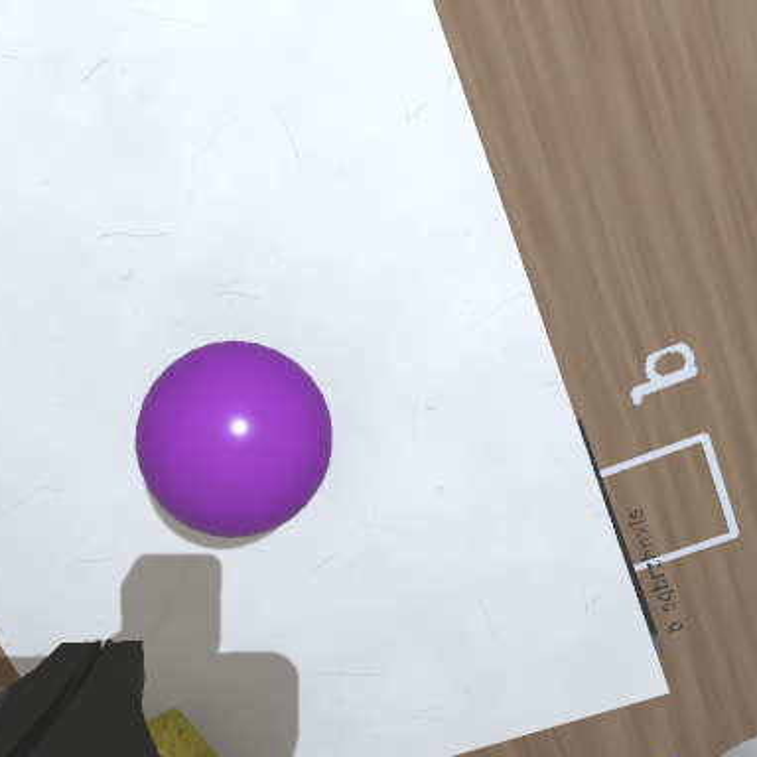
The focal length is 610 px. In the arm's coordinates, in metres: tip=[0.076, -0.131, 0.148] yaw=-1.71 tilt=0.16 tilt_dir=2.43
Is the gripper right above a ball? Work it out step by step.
Ball: at (233, 438)
Spot straight below the gripper: (217, 444)
Gap right in the picture ≈ 0.005 m
Gap up in the picture ≈ 0.001 m
Picture right, in the arm's axes = (cos(yaw), sin(yaw)) = (cos(-1.71), sin(-1.71)) = (-0.139, -0.990)
Picture up, in the arm's axes = (-sin(yaw), cos(yaw)) = (0.990, -0.139)
Move = gap right · picture right + gap up · picture up = 0.005 · (-0.139, -0.990) + 0.001 · (0.990, -0.139) = (0.000, -0.005) m
New position = tip + move = (0.076, -0.131) + (0.000, -0.005) = (0.076, -0.136) m
Distance to move = √(0.000² + (-0.005)²) = 0.005 m
Lined up (within 0.02 m)? 0.005 < 0.02, so yes
